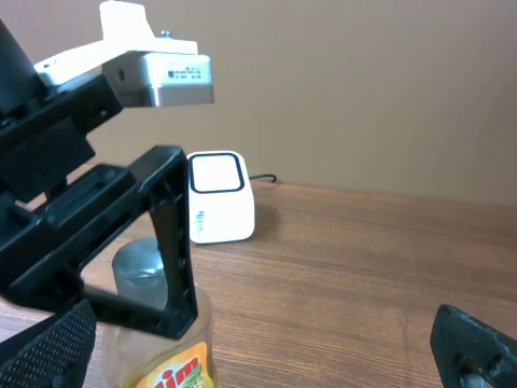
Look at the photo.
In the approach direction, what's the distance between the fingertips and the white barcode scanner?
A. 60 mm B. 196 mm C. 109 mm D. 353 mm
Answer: D
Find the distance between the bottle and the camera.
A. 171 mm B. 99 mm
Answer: A
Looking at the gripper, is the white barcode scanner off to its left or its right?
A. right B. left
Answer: B
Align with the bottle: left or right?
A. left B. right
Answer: A
